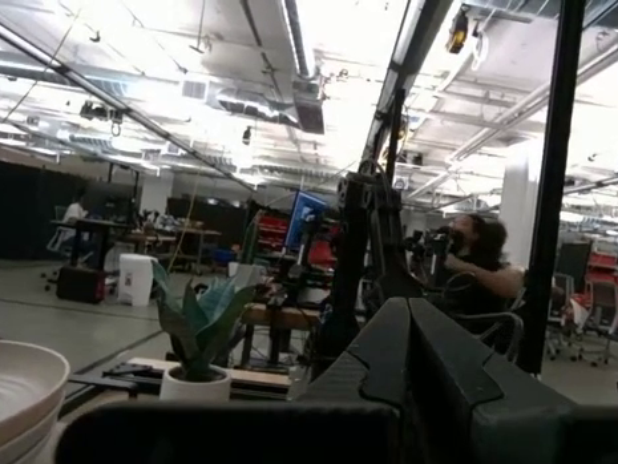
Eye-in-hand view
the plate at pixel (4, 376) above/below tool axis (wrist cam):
down by 4.6 inches
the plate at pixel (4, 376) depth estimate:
10.7 inches
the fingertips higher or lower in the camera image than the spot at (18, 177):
lower
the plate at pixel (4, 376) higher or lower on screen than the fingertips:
lower
